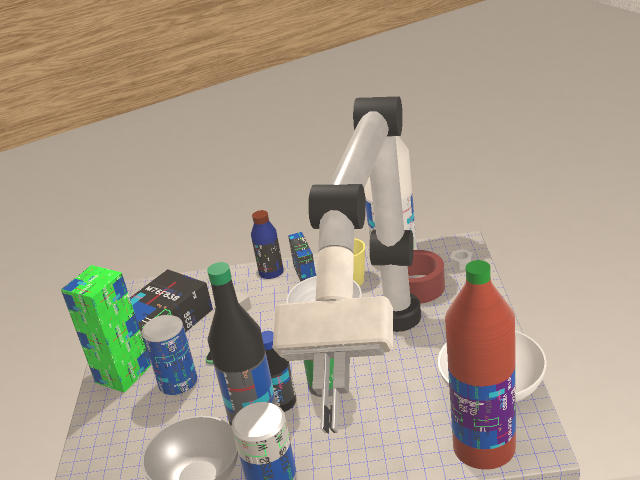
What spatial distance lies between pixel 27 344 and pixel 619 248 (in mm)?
2166

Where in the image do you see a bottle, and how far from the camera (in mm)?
(266,246), 1564 mm

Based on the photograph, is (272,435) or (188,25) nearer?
(272,435)

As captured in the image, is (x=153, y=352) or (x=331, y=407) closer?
(x=331, y=407)

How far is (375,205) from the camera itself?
1.310m

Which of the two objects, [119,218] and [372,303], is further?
[119,218]

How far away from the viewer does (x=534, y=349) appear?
4.195 ft

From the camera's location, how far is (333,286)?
101.6 centimetres

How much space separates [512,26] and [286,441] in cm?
442.7

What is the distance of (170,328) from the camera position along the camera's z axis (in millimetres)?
1308

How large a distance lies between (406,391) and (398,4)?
434.9cm

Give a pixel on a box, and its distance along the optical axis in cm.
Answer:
(302,256), 152.3 cm

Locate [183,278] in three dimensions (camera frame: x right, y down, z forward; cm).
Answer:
(-25.2, 7.1, 153.0)

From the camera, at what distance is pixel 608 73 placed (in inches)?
169.57

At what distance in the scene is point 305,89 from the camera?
466.5cm

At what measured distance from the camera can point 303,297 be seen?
1506 millimetres

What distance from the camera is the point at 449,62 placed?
4723mm

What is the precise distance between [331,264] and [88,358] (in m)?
0.552

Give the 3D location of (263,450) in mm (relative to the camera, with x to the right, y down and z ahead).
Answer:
(-76, 282, 1110)
